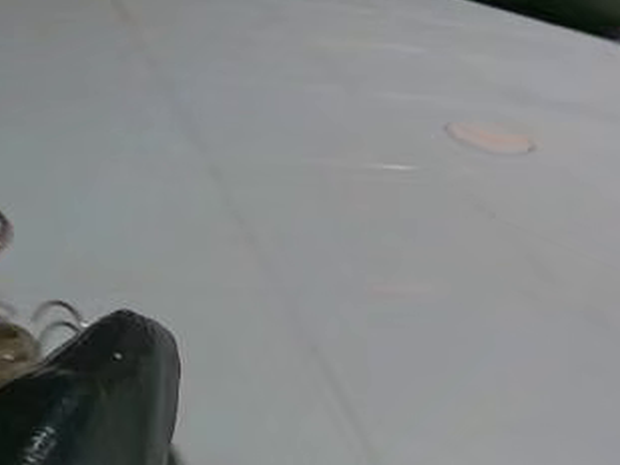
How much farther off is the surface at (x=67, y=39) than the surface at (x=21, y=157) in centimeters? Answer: 15.4
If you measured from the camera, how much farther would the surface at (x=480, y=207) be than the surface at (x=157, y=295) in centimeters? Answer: 9.5
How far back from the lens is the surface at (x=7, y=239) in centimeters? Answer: 27.0
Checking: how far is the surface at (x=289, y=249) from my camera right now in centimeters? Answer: 28.8
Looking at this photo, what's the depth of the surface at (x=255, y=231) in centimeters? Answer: 29.8
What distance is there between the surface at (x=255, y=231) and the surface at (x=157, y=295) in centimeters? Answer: 5.8
